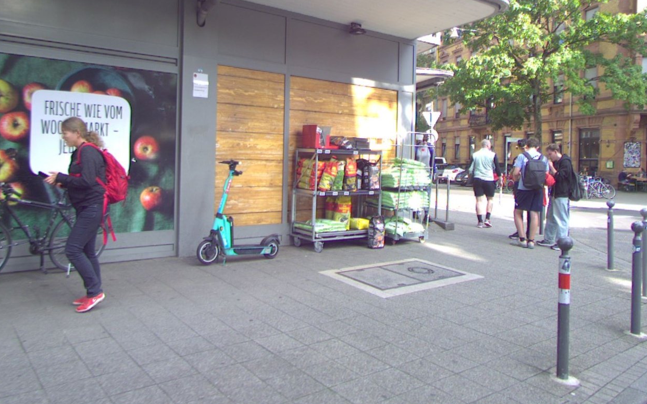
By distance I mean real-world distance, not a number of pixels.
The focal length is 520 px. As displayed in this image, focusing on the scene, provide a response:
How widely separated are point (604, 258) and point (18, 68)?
329 inches

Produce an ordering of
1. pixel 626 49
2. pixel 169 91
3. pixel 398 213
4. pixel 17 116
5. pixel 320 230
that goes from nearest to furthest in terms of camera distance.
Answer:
pixel 17 116, pixel 169 91, pixel 320 230, pixel 398 213, pixel 626 49

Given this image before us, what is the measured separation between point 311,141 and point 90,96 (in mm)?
3083

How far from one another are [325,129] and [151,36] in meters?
2.77

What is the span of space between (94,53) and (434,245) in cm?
554

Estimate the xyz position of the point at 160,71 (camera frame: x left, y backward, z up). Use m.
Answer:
(2.03, -6.21, 1.56)

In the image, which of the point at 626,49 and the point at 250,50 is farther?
the point at 626,49

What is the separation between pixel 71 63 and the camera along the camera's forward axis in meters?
5.56

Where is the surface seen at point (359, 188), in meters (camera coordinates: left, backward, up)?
(-0.52, -7.93, 0.21)

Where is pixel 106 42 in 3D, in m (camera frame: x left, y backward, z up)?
(2.56, -5.78, 1.79)

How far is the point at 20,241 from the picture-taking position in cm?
500

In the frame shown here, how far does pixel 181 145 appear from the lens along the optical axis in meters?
6.43

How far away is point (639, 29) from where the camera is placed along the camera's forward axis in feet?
89.1

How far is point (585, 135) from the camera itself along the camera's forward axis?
3468 centimetres

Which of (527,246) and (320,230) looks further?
(527,246)

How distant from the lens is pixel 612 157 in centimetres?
3221

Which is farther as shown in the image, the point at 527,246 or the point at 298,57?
the point at 527,246

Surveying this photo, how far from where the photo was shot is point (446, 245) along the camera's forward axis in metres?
8.32

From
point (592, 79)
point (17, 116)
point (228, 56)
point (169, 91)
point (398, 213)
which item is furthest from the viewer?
point (592, 79)

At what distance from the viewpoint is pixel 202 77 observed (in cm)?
655

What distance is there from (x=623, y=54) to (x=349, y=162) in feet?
80.3

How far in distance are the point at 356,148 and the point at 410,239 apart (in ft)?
5.94

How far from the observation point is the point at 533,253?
827cm
